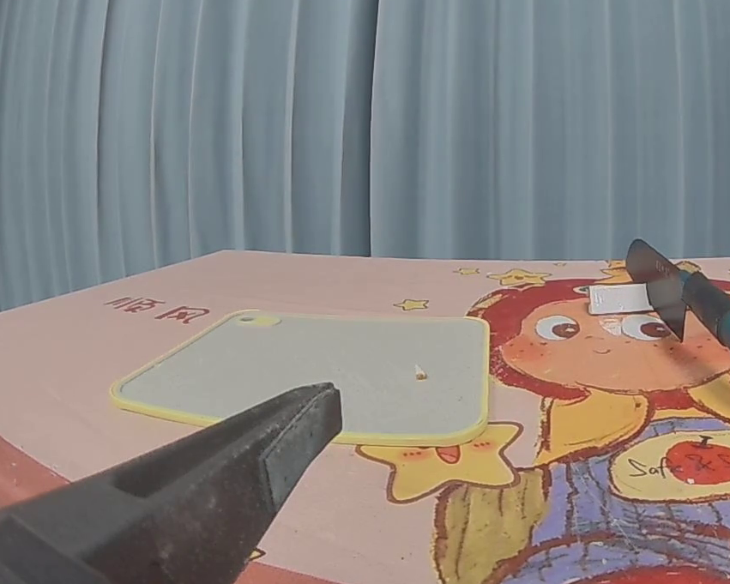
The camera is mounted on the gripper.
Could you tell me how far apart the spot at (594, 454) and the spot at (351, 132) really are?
44.0 inches

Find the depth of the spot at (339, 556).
7.1 inches

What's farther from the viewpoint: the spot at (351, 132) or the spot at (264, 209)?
the spot at (264, 209)

